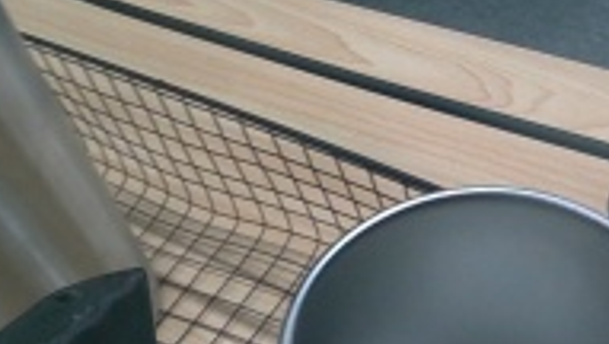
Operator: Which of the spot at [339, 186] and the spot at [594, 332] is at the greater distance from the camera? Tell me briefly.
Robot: The spot at [339, 186], I'd say.
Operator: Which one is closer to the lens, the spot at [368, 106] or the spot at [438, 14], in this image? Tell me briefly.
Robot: That's the spot at [368, 106].
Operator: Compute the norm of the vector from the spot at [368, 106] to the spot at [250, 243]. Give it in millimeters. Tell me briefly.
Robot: About 100 millimeters apart.
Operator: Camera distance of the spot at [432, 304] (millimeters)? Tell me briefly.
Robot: Approximately 175 millimeters.
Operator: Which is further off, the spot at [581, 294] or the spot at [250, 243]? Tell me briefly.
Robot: I think the spot at [250, 243].
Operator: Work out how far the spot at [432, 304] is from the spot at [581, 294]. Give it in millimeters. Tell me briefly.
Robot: About 38 millimeters apart.
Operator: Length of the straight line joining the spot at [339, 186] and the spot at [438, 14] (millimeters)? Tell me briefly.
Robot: Just about 1302 millimeters.
